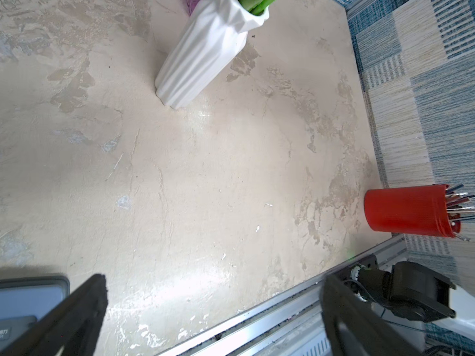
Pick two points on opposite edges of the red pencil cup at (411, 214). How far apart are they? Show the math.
True span: about 10.4 cm
Edge pixels: (410, 187), (412, 233)
Span in the image = sqrt((412 - 410)^2 + (233 - 187)^2) = 46 px
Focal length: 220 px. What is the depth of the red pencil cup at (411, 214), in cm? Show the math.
Depth = focal length * true span / span in the image = 220 * 10.4 / 46 = 49.7 cm
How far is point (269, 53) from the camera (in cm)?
47.9
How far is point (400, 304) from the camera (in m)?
0.388
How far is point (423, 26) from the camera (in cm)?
63.4
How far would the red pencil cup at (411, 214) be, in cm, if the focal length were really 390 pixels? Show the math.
Depth = focal length * true span / span in the image = 390 * 10.4 / 46 = 88.2 cm
